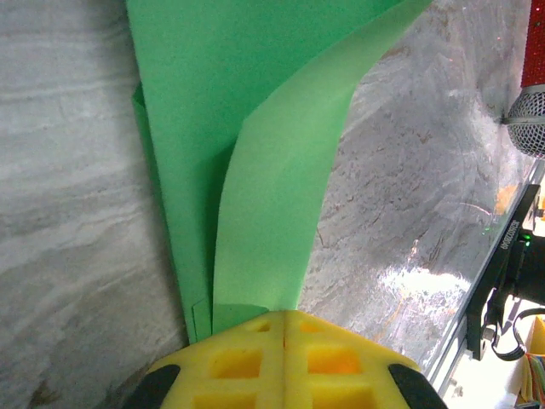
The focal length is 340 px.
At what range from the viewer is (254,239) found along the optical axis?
0.076 m

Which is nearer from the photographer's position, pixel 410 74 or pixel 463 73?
pixel 410 74

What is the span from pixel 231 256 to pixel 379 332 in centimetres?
10.4

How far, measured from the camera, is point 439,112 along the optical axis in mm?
153

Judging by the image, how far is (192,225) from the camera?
6.5 cm

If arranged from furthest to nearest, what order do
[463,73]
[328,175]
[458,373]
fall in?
[458,373] → [463,73] → [328,175]

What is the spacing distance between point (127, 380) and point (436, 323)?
195mm

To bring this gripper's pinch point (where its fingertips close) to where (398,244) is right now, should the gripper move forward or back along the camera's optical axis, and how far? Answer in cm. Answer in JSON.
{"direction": "forward", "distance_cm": 5.2}

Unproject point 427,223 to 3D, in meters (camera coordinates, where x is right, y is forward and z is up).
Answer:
(0.076, 0.167, -0.009)

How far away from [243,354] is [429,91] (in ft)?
0.423

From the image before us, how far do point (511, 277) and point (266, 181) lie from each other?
0.315 m

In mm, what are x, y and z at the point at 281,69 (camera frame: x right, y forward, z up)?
(1, 71, 29)

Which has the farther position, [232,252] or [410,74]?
[410,74]

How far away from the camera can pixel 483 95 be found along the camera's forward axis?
194 millimetres

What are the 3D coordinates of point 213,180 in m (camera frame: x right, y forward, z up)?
(-0.012, 0.066, 0.005)

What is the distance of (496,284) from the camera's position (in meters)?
0.281

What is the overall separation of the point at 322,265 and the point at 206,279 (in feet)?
0.155

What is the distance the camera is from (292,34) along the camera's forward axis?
7.1 cm

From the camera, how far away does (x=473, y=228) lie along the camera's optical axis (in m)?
0.228

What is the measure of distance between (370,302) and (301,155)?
81mm

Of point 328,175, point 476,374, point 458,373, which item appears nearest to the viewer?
point 328,175

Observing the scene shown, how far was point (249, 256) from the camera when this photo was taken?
77mm

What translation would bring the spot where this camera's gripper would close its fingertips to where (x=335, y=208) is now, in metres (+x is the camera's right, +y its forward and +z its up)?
(0.018, 0.014, 0.034)

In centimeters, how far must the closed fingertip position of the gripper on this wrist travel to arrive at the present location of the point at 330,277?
2.8

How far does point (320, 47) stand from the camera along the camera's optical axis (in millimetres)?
77

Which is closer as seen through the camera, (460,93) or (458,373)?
(460,93)

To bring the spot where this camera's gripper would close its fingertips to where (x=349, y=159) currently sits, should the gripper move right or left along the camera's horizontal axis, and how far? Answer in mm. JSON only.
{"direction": "right", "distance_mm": 22}
